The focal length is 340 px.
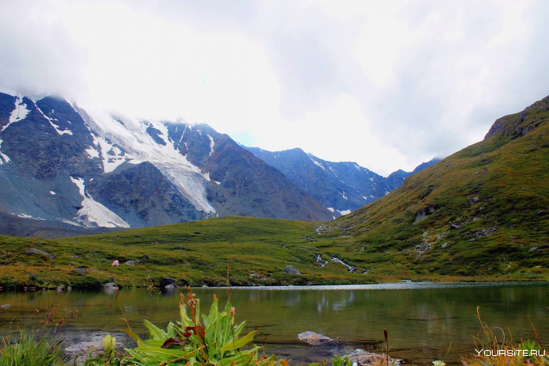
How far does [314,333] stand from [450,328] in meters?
9.20

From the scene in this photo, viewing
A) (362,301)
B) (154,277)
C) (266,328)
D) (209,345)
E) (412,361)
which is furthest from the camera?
(154,277)

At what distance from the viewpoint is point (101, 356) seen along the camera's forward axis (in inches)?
193

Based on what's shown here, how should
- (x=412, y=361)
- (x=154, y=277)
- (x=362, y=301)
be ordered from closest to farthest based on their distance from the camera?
(x=412, y=361), (x=362, y=301), (x=154, y=277)

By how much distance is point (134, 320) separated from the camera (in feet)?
76.6

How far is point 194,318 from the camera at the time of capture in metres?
3.56

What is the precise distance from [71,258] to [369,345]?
74.8 metres

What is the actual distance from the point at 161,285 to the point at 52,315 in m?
62.9

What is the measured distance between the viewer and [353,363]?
598 cm

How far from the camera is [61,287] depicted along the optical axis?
49219 mm

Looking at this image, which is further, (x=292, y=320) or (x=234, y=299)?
(x=234, y=299)

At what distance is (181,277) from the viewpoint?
239 ft

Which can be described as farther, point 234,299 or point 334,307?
point 234,299

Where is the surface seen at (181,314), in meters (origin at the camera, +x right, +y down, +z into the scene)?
(-1.17, 1.65, 4.31)

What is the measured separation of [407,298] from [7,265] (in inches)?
2585

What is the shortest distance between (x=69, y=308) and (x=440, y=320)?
2969 centimetres

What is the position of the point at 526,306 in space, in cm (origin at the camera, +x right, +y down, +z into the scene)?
(2432, 1189, 3303)

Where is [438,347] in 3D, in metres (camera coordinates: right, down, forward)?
(8.11, 8.13, 16.98)

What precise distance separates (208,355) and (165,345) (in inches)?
19.9

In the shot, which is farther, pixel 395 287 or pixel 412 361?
pixel 395 287

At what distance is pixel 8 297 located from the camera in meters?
37.5

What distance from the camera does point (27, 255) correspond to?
70125 millimetres

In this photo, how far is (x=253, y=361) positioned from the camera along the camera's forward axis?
163 inches
